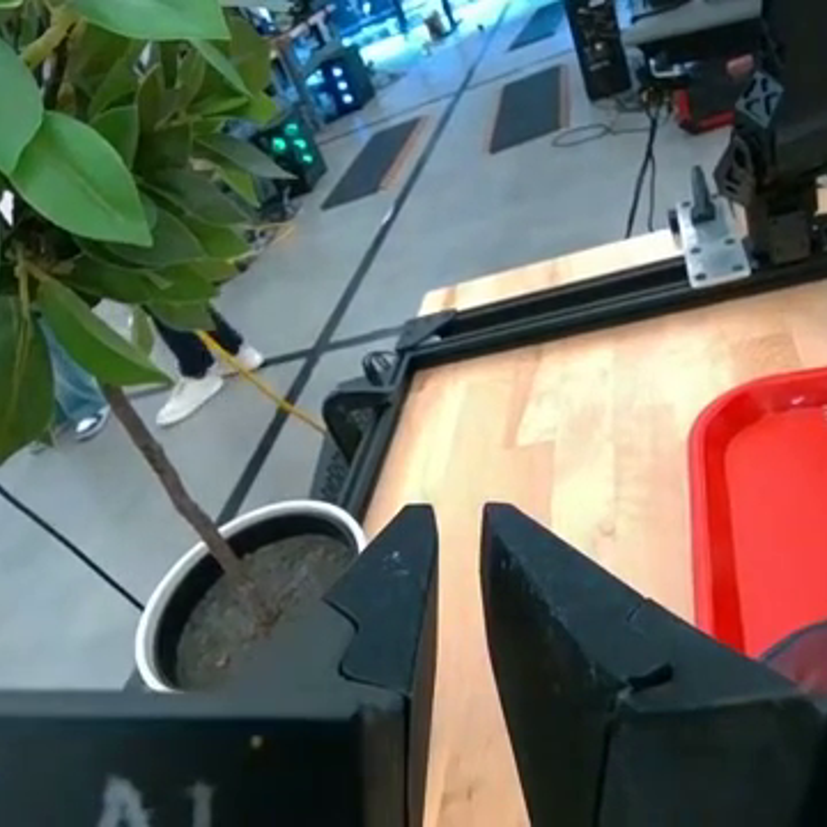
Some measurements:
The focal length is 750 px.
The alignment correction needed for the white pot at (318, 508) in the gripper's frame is 53 millimeters left and 135 millimeters down.
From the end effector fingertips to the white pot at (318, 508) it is 318 millimeters.
